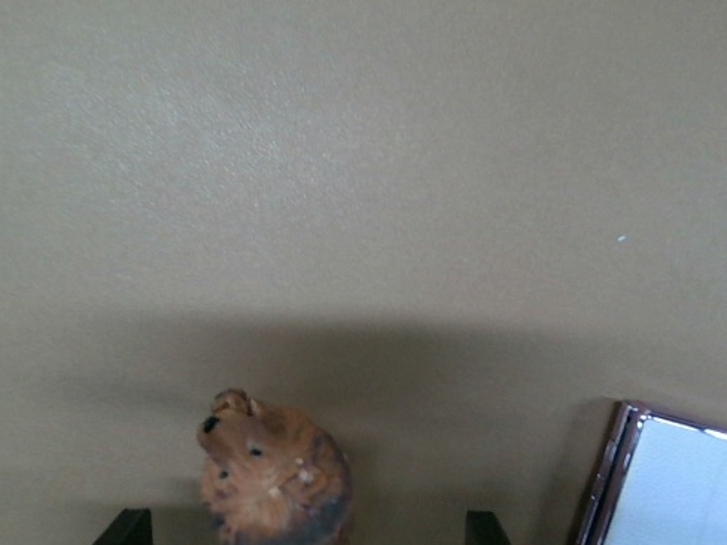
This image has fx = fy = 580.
depth from camera for the lion at column 280, row 498
Report lengths in mm. A rough figure will do. Say it as you would aloud.
Answer:
One hundred seventeen millimetres.
What's the depth to the surface at column 726, row 15? Report lengths in mm. A rough figure will do. Say it as you would aloud.
Answer:
One hundred ninety-three millimetres.
Please estimate how far the lion at column 280, row 498 lies from the surface at column 616, row 241. Report lengths in mm. A rough figure will do. Say it as you would aloud.
Answer:
One hundred thirty-eight millimetres.
Let me check the distance from the surface at column 319, row 524 to the surface at column 273, row 518. Report lengths in mm. A rough figure will do. Say it as you would aloud.
Answer:
Ten millimetres.
